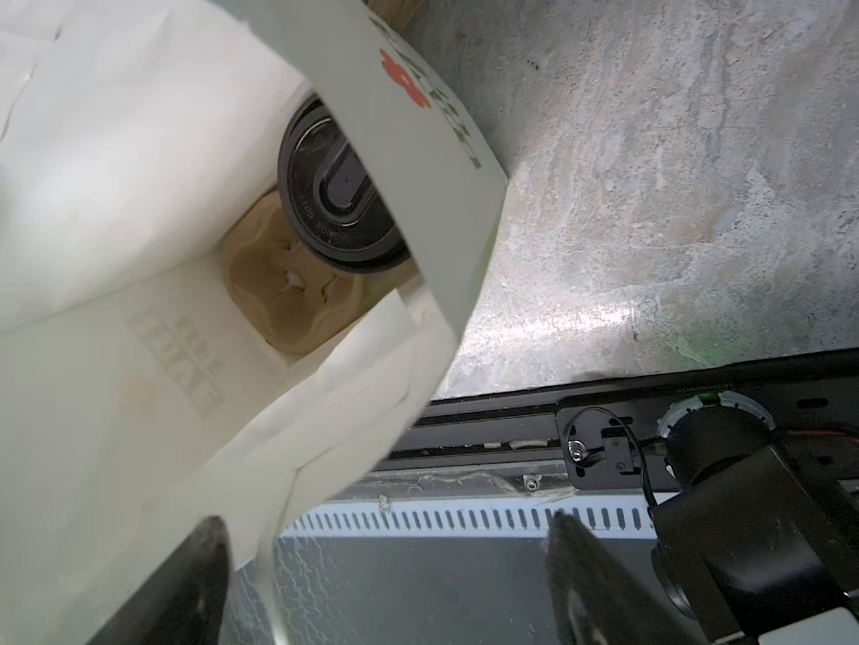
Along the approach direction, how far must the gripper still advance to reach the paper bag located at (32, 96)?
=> Approximately 80 mm.
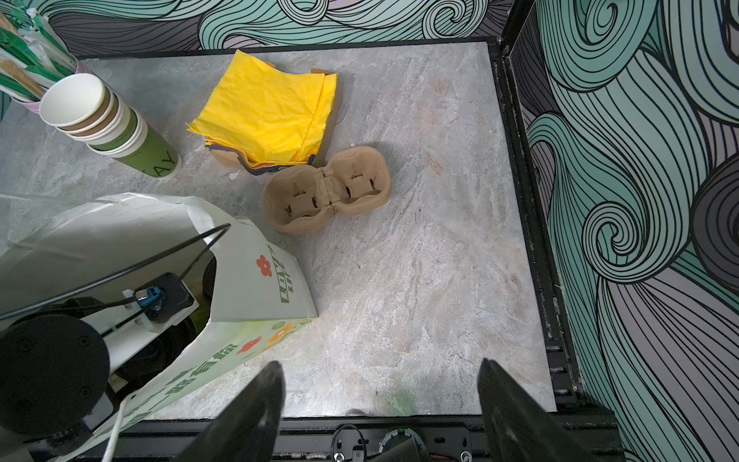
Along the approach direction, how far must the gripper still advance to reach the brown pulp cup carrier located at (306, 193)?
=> Approximately 393 mm.
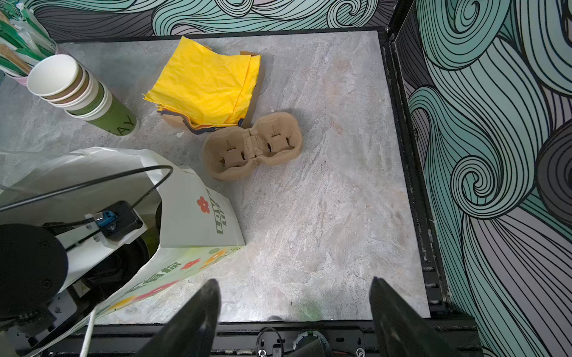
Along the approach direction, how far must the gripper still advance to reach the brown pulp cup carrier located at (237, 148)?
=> Approximately 390 mm.
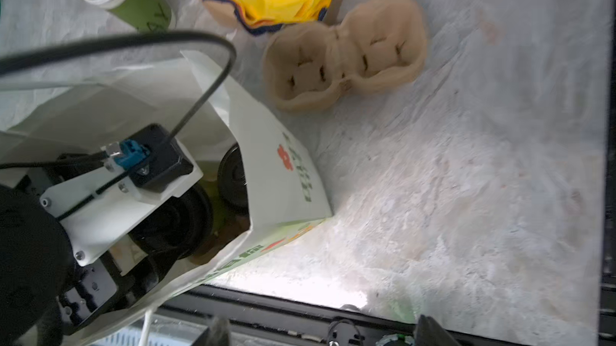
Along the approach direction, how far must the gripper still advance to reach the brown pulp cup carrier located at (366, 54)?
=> Approximately 347 mm.
